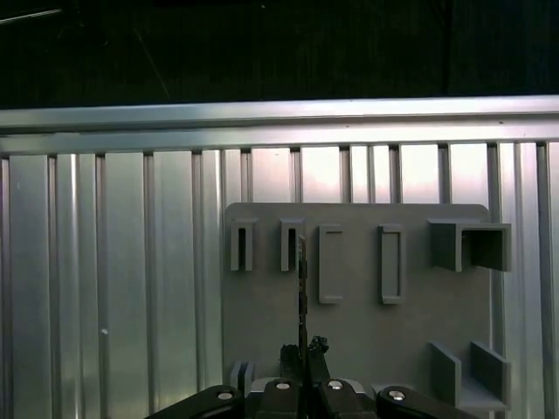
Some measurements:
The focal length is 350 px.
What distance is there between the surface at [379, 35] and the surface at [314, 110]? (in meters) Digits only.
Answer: 0.949
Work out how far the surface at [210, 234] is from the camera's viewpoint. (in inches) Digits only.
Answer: 10.9
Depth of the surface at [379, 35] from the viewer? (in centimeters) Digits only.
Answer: 105.4
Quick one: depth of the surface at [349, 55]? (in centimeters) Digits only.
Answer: 105.2
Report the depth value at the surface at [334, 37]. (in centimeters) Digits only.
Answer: 105.5
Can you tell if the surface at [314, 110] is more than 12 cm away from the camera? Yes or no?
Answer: yes
